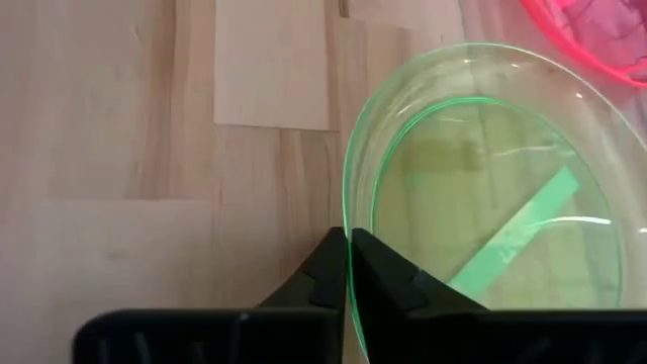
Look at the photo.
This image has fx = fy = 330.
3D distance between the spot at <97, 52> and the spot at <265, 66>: 5.3 centimetres.
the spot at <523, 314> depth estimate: 3.6 centimetres.
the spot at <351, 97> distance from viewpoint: 12.5 centimetres.
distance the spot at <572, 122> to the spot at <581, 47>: 4.6 centimetres.
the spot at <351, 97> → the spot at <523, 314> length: 10.1 centimetres.
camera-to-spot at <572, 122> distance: 15.7 centimetres.
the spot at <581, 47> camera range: 16.9 centimetres.
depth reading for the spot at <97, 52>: 10.2 centimetres.
